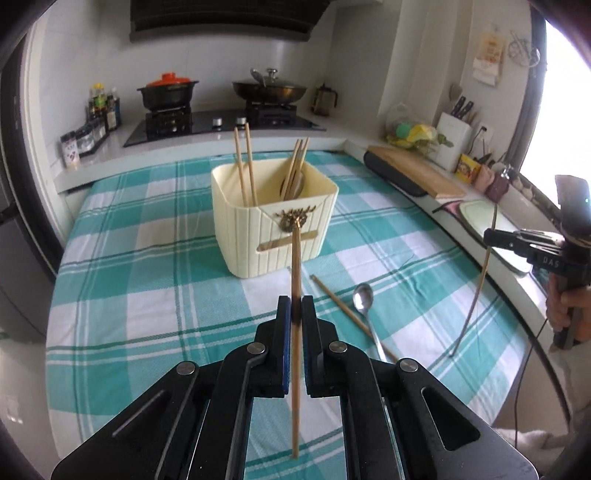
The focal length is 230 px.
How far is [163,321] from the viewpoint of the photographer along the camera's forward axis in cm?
25.2

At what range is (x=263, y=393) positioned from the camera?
0.203 ft

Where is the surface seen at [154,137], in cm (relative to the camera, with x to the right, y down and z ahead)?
(-45.2, -35.1, 58.5)

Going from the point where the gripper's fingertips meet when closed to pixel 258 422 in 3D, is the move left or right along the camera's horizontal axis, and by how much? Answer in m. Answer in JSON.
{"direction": "left", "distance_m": 0.037}

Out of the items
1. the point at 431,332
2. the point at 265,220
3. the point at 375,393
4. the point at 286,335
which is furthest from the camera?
the point at 431,332

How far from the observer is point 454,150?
0.747m

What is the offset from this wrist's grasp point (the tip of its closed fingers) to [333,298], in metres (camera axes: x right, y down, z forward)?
(0.059, 0.045, 0.194)

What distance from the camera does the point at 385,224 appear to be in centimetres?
49.2

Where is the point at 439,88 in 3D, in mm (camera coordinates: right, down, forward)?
(651, -700, 682)

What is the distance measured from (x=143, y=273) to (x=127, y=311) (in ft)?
0.228

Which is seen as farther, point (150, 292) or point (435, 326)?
point (435, 326)

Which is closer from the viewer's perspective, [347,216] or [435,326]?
[435,326]

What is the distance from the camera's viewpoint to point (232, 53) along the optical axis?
0.809 meters

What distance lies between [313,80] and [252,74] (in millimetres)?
758

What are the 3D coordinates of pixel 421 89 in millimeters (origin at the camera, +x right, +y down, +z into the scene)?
(602, -732, 762)

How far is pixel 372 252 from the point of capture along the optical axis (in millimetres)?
416

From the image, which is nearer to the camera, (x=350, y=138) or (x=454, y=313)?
(x=454, y=313)

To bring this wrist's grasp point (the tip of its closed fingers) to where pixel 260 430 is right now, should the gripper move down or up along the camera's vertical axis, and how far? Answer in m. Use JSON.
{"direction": "down", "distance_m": 0.161}

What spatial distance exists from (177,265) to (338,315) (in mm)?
255

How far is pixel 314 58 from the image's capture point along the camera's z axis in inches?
38.56

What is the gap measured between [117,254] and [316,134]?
0.729 m

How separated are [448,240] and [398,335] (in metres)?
0.352

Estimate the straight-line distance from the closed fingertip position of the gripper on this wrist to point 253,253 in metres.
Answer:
0.175

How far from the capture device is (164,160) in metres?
0.549

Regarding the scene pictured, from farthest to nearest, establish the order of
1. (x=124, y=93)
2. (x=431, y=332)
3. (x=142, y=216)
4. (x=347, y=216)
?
(x=124, y=93), (x=347, y=216), (x=142, y=216), (x=431, y=332)

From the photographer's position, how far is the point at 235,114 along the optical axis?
0.877 meters

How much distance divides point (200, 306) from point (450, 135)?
1.079 metres
